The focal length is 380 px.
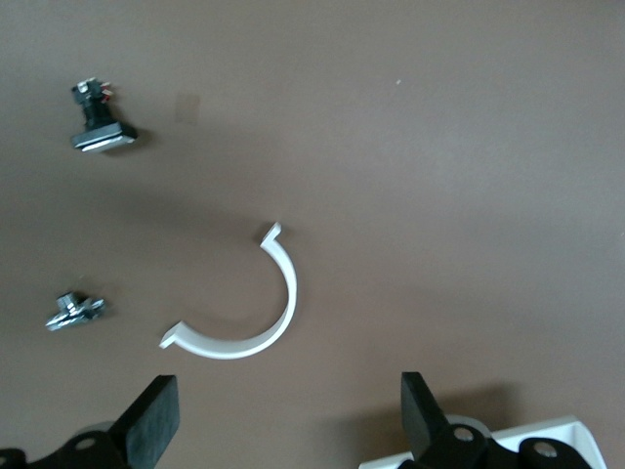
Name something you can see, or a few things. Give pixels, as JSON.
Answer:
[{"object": "white C-shaped ring", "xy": [279, 327]}, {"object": "drawer", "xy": [509, 445]}]

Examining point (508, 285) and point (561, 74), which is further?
point (508, 285)

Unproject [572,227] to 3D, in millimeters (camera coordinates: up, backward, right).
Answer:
(14, -437, 300)

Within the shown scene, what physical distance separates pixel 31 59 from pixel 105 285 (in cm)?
23.8

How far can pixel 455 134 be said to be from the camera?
401 millimetres

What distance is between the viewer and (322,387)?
18.94 inches

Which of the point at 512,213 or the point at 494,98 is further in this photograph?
the point at 512,213

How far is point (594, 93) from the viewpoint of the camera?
0.40 meters

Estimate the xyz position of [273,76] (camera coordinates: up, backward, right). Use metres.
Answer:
(0.161, -0.375, -0.041)

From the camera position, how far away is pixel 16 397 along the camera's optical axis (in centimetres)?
46.3

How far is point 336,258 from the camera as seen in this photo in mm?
433

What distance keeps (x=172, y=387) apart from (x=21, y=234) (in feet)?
1.23

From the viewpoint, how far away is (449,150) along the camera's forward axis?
405mm

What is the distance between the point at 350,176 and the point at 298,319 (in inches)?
7.02

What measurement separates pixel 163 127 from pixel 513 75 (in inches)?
14.29

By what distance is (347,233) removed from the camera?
42.5cm

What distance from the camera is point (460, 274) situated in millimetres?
446
